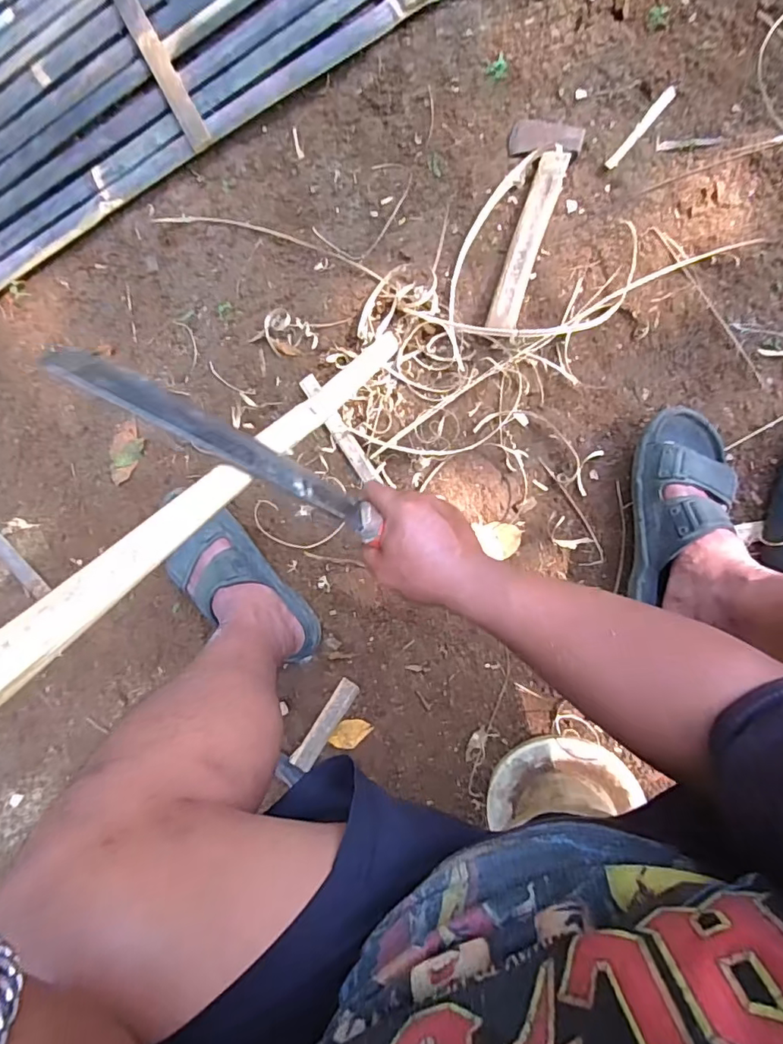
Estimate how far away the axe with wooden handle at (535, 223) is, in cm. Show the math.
Edge pixels: (552, 122), (485, 326)
Real span ≈ 27.5 cm
Span in the image = √((552 - 485)² + (326 - 122)²) = 215 px
Focal length ≈ 520 px
Depth = focal length × real span / span in the image = 520 × 27.5 / 215 = 66.5 cm
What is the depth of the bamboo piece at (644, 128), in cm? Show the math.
Edge pixels: (675, 87), (606, 170)
Real span ≈ 13.6 cm
Span in the image = √((675 - 606)² + (170 - 87)²) = 108 px
Depth = focal length × real span / span in the image = 520 × 13.6 / 108 = 65.5 cm
